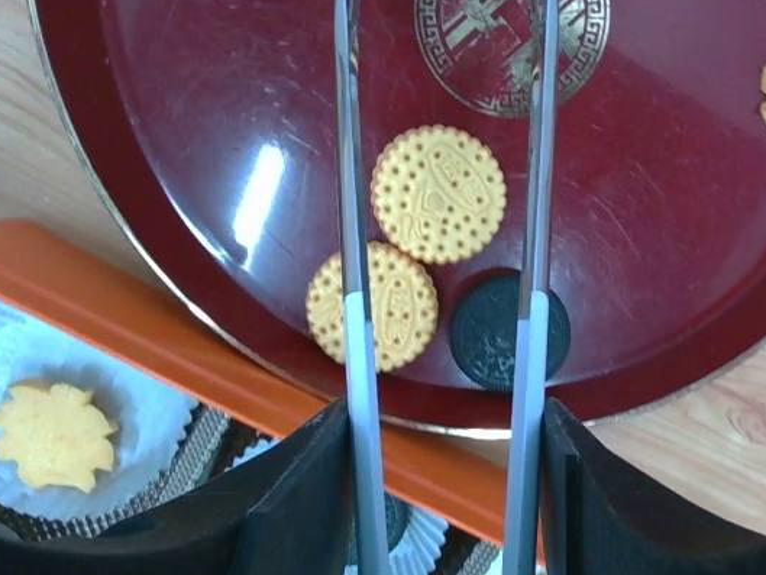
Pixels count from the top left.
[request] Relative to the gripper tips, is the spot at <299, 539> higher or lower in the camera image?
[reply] In the camera image, the spot at <299, 539> appears lower than the gripper tips.
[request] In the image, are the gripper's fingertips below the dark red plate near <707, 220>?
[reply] Yes.
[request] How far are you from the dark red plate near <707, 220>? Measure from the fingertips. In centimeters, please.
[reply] Close to 14.9 centimeters.
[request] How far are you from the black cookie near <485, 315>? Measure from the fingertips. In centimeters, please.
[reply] Close to 8.7 centimeters.
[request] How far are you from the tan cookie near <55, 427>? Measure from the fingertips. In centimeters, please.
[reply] Close to 16.6 centimeters.
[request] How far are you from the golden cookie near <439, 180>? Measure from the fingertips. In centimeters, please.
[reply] Close to 10.1 centimeters.
